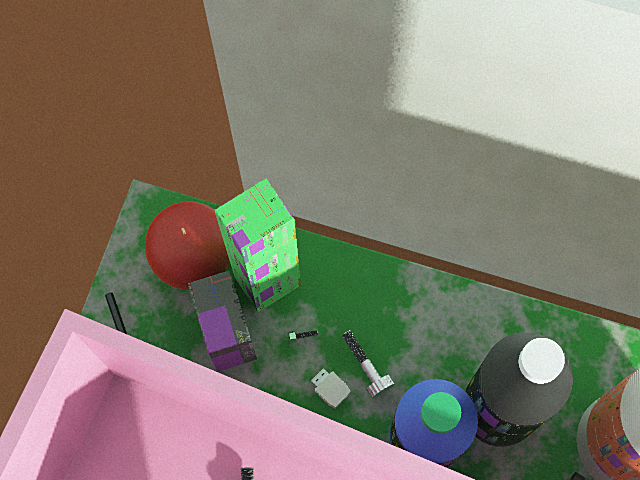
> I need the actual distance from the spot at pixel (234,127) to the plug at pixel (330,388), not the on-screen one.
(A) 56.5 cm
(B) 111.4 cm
A
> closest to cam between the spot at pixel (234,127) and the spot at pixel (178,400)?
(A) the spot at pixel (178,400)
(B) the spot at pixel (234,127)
A
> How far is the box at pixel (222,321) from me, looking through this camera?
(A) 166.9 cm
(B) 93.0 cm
B
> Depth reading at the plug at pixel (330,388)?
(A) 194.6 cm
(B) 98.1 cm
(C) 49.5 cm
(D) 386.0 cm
B
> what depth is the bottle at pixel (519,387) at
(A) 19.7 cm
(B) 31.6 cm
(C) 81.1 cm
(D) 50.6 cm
C
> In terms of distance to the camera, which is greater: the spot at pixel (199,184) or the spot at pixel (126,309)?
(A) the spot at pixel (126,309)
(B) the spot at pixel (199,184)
B
